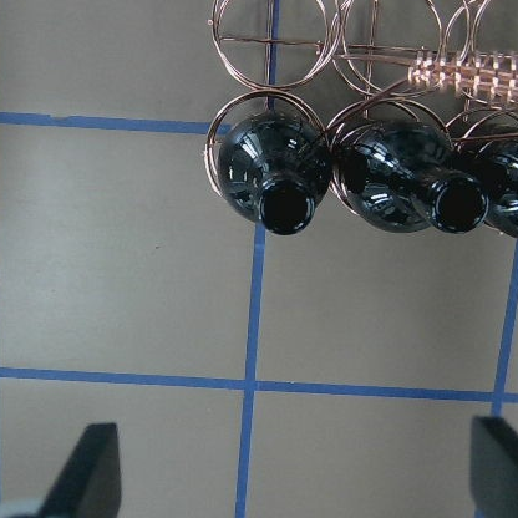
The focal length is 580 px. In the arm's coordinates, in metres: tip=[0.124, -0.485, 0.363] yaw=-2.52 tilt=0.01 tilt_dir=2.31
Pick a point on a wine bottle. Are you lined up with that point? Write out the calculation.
Wine bottle: pixel (274, 157)
Where the gripper would land: (261, 234)
Offset right in the image ≈ 0.005 m
Offset up in the image ≈ 0.073 m
Image right, in the arm's axes = (cos(yaw), sin(yaw)) = (cos(-2.52), sin(-2.52)) = (-0.813, -0.582)
Image up, in the arm's axes = (-sin(yaw), cos(yaw)) = (0.582, -0.813)
Move = offset right × image right + offset up × image up = 0.005 × (-0.813, -0.582) + 0.073 × (0.582, -0.813) = (0.038, -0.062) m
New position = tip + move = (0.124, -0.485) + (0.038, -0.062) = (0.162, -0.547) m
Length of the move = √(0.038² + (-0.062)²) = 0.073 m
Lined up (within 0.02 m)? 0.073 ≥ 0.02, so no
